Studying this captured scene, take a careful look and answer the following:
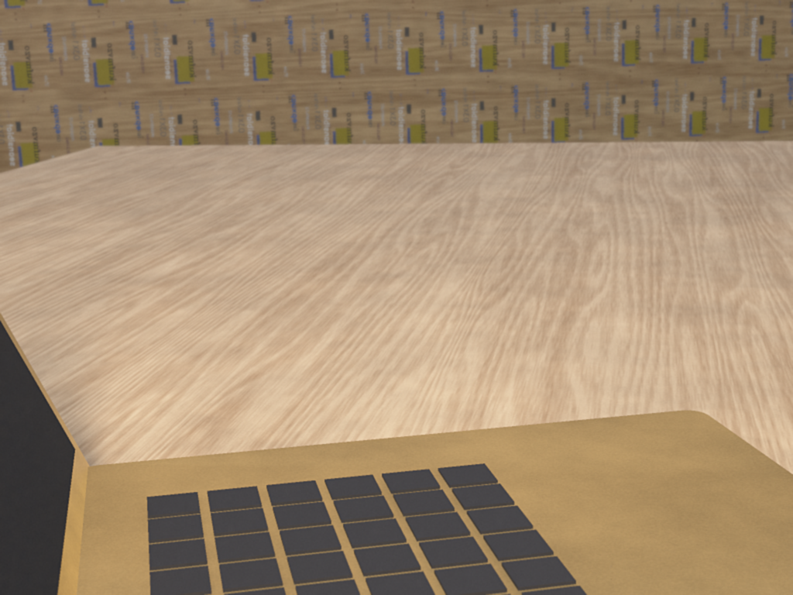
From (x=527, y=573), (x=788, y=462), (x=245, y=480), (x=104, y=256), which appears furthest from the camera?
(x=104, y=256)

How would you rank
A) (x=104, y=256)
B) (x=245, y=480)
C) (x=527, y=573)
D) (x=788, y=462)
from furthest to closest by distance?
(x=104, y=256) → (x=788, y=462) → (x=245, y=480) → (x=527, y=573)

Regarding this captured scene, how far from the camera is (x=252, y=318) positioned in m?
0.693

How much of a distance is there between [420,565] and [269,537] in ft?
0.161

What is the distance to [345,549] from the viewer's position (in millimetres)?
368

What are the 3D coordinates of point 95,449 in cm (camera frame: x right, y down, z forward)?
(-11.5, 5.8, 49.3)

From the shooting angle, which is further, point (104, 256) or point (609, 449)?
point (104, 256)

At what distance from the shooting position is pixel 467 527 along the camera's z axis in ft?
1.249

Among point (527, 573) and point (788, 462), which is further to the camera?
point (788, 462)

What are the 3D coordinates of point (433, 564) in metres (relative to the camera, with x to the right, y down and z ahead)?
(0.010, 0.073, 0.354)

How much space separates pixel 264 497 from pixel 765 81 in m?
3.221

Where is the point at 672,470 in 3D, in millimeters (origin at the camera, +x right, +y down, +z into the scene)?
(90, 57, 421)

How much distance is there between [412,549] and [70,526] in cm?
10.0

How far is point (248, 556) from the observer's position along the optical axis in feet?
1.189

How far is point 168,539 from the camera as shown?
1.235ft

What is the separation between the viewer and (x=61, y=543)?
353 millimetres

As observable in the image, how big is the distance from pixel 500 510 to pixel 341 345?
0.828 feet

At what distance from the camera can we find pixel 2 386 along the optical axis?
37.6 centimetres

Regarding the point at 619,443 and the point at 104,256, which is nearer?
the point at 619,443

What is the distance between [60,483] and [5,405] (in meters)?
0.033

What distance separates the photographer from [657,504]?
39.3 cm

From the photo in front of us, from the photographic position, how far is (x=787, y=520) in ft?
1.244
